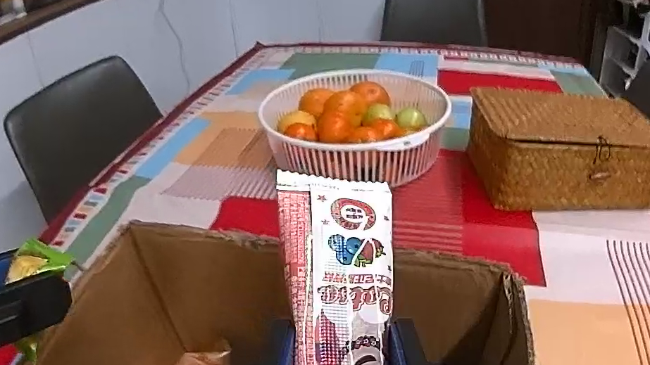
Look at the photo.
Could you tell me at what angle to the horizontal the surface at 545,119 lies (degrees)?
1 deg

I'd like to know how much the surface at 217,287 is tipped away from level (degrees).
88 deg

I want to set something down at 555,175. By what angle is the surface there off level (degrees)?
88 deg

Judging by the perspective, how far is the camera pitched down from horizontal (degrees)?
33 deg

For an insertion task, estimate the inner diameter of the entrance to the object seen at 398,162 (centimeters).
25.1 centimetres

